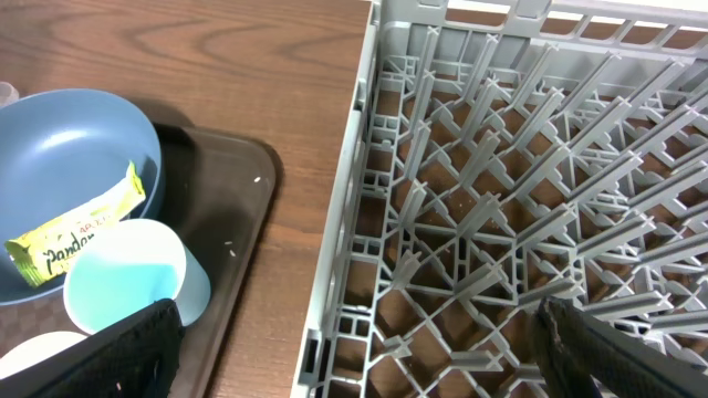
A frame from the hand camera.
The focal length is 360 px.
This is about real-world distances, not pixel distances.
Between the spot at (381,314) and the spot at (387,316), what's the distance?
0.006 m.
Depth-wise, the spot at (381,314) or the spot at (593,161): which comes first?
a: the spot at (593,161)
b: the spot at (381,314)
b
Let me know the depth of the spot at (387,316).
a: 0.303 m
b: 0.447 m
a
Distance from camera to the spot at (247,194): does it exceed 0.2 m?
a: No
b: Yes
b
